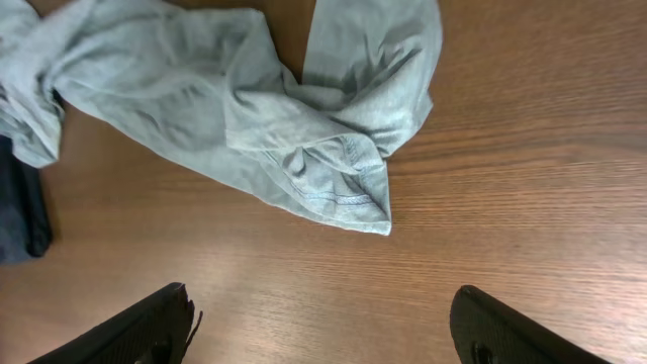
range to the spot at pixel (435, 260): 24.3cm
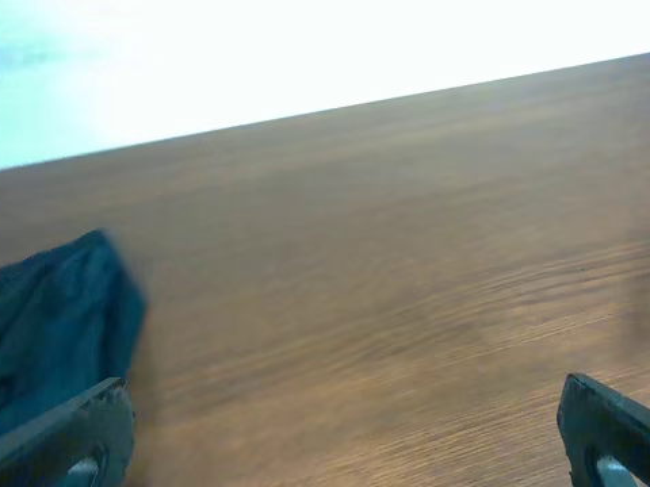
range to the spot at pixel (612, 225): 36.9cm
